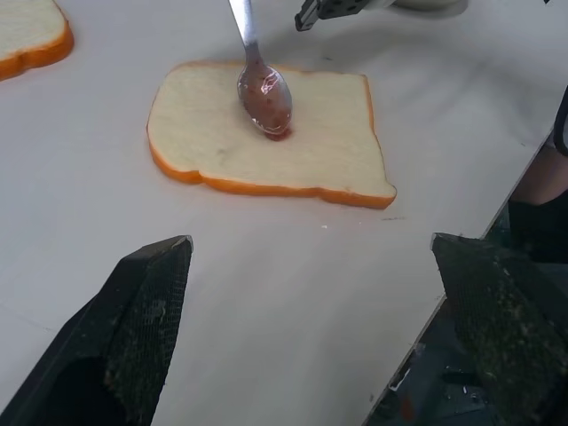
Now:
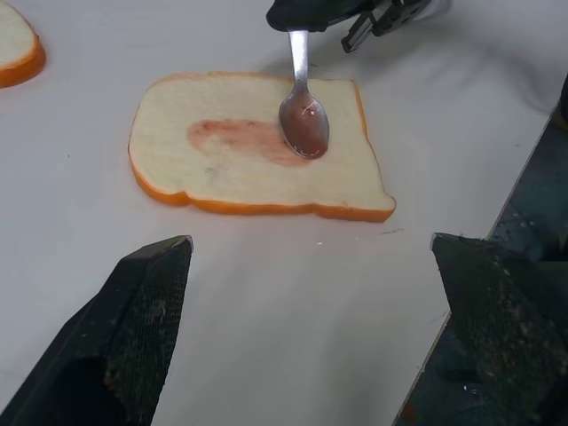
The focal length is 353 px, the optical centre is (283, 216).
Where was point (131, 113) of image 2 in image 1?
[151, 96]
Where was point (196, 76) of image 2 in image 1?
[214, 64]
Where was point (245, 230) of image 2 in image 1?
[252, 209]
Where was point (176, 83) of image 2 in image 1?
[194, 70]
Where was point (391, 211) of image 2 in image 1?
[392, 199]
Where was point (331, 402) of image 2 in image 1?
[323, 368]
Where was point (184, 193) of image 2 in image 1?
[197, 171]
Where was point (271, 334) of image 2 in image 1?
[271, 303]
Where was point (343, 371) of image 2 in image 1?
[337, 341]
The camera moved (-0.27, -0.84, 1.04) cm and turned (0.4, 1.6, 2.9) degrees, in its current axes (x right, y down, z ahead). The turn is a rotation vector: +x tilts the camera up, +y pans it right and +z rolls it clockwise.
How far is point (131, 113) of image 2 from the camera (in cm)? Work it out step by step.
Match in image 1: (151, 96)
Lens distortion: small
With the camera's turn undone = (151, 96) rotated by (-0.4, -1.6, -2.9) degrees = (134, 105)
Disparity in y = 105 - 113 = -8 px, too small to triangulate
Depth by eye ~ 21.1 cm
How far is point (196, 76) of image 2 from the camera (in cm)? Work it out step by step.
Match in image 1: (214, 64)
Lens distortion: small
With the camera's turn undone = (214, 64) rotated by (-0.4, -1.6, -2.9) degrees = (196, 70)
Disparity in y = 70 - 76 = -6 px, too small to triangulate
Depth by eye ~ 21.9 cm
